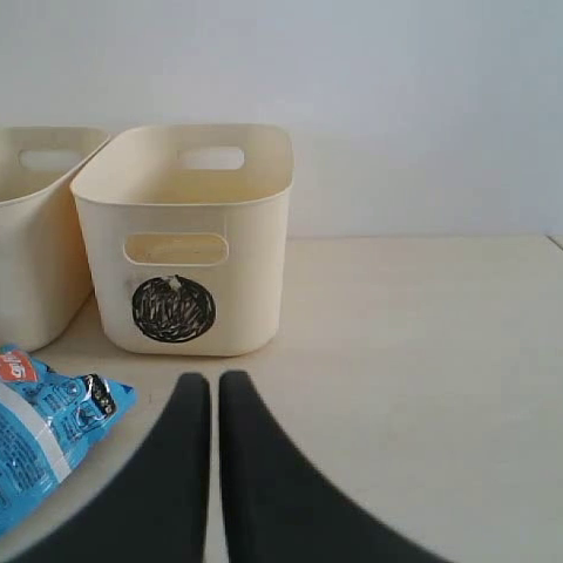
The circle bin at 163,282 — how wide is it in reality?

16 centimeters

